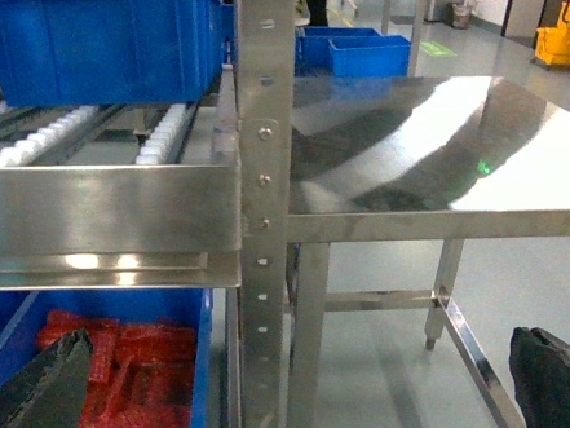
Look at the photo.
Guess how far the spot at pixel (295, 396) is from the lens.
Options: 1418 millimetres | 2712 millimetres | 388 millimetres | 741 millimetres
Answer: 741 millimetres
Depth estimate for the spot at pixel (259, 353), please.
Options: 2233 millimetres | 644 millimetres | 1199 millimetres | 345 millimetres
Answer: 644 millimetres
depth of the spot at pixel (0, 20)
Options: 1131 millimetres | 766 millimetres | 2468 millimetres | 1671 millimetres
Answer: 766 millimetres
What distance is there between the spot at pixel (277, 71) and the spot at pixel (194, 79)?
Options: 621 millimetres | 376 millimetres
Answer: 376 millimetres
